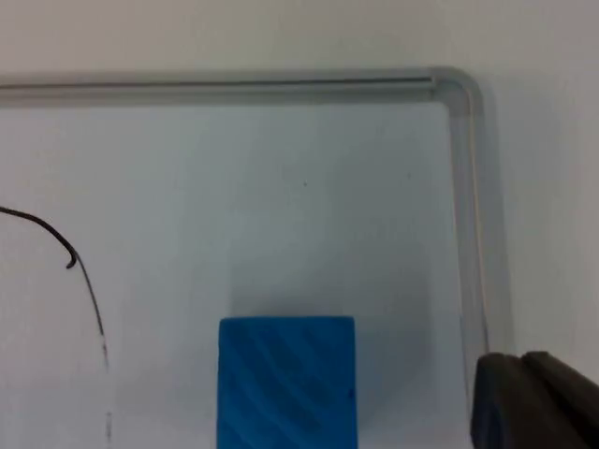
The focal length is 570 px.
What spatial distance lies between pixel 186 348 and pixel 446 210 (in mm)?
138

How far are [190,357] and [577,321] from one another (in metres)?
0.18

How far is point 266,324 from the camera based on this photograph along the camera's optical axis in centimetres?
21.0

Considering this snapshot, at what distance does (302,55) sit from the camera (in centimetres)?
29.6

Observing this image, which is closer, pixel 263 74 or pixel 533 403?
pixel 533 403

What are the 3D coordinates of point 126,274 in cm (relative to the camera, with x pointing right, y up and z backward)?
(-8.1, -1.6, -27.0)

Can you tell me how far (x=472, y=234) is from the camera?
0.27m

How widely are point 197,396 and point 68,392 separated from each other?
5.8 cm

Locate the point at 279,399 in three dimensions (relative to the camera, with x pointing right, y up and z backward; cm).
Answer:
(-0.7, -5.7, -20.5)

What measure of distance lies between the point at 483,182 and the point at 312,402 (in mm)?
141

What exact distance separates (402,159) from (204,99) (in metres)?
0.10

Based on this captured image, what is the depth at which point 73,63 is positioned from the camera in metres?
0.30

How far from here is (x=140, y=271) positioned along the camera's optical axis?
0.886 ft

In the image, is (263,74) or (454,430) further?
(263,74)

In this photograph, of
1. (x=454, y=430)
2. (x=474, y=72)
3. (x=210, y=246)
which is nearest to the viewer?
(x=454, y=430)

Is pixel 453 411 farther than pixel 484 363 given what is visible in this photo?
Yes

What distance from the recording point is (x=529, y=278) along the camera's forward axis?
0.27 meters

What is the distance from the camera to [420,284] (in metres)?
0.27

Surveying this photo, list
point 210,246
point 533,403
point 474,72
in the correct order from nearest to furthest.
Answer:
point 533,403
point 210,246
point 474,72

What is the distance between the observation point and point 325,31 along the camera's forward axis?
0.982 feet

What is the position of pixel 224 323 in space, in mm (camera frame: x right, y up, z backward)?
(-27, -31, -211)

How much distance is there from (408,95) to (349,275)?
0.315ft

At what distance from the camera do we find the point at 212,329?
0.26 m
